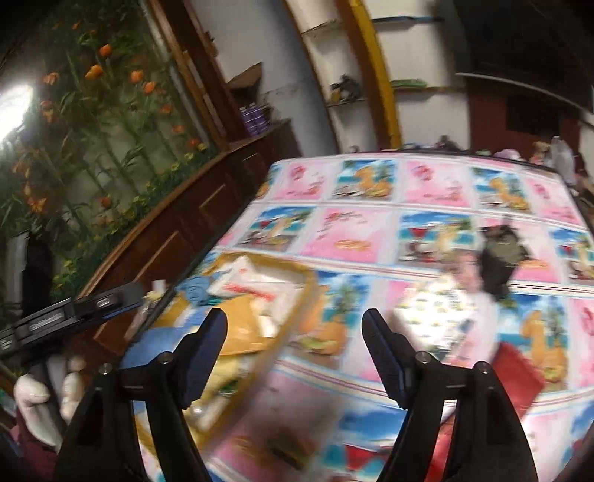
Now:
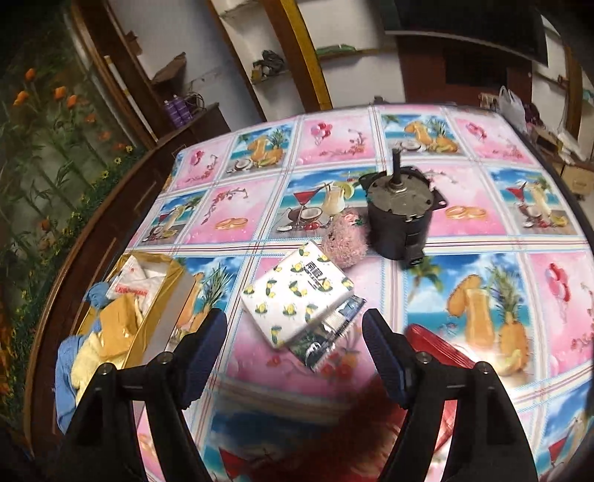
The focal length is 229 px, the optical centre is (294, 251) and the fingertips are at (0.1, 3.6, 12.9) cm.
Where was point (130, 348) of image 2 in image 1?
[267, 348]
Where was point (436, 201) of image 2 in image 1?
[524, 254]
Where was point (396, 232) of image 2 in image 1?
[496, 274]
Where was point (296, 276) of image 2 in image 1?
[441, 298]
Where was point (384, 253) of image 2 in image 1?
[484, 288]
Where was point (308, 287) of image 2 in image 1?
[448, 307]
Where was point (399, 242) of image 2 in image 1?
[497, 281]
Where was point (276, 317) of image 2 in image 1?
[425, 328]
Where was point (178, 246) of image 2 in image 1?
[294, 255]
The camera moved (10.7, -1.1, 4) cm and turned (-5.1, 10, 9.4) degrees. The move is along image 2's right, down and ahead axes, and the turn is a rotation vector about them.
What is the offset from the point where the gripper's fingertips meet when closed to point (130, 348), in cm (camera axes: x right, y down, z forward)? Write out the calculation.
Same point in image 1: (267, 348)
Lens distortion: too large to triangulate
Estimated depth ≈ 16.2 cm
Right of the camera ≈ -15.6 cm
Down from the camera ≈ 9.3 cm
From the fingertips = (right, down, depth) - fingertips = (-15.6, 9.3, 16.2) - (0.1, 3.6, 12.9) = (-15.7, 5.7, 3.3) cm
Between the fingers? no
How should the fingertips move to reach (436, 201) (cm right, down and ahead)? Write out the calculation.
Same point in image 1: (524, 254)
Lens distortion: too large to triangulate
Estimated depth ≈ 14.6 cm
Right of the camera ≈ 10.7 cm
Down from the camera ≈ -3.7 cm
From the fingertips = (right, down, depth) - fingertips = (10.7, -3.7, 14.6) - (0.1, 3.6, 12.9) = (10.6, -7.3, 1.7) cm
Between the fingers? no
